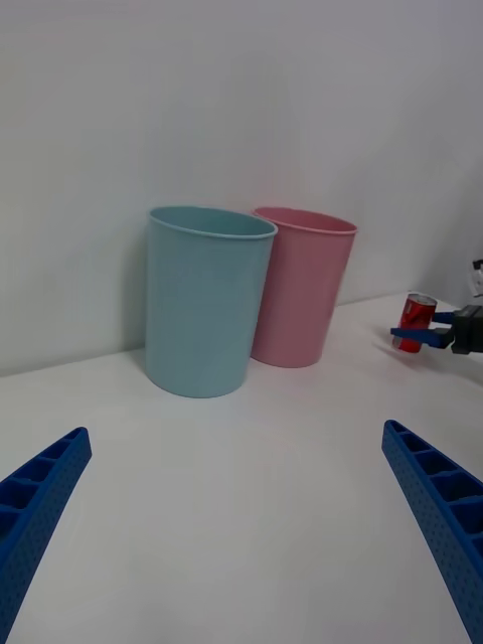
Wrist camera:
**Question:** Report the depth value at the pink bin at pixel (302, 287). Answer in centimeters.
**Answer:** Its depth is about 56.6 cm.

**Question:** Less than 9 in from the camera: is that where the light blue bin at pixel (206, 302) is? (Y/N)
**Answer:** N

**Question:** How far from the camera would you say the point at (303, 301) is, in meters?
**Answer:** Depth: 0.576 m.

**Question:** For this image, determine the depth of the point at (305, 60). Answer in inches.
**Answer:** The camera is 23.3 in from the point at (305, 60).

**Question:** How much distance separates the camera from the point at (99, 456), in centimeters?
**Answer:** About 39.6 cm from the camera.

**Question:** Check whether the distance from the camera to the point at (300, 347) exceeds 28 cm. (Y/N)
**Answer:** Y

